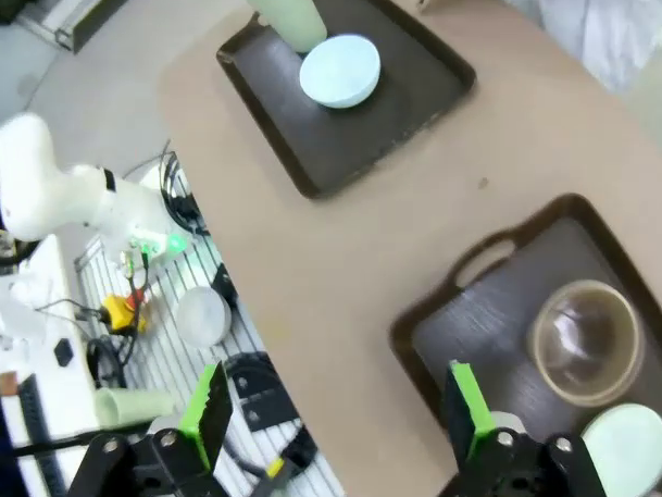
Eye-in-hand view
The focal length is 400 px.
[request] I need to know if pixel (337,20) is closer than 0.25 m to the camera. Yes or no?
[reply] No
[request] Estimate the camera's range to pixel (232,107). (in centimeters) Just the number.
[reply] 68.3
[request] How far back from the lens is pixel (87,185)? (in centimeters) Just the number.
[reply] 68.2
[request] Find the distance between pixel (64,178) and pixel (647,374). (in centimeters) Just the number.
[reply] 94.9
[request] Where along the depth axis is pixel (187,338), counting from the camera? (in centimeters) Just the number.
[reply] 81.6
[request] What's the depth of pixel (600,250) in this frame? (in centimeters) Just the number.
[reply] 37.1
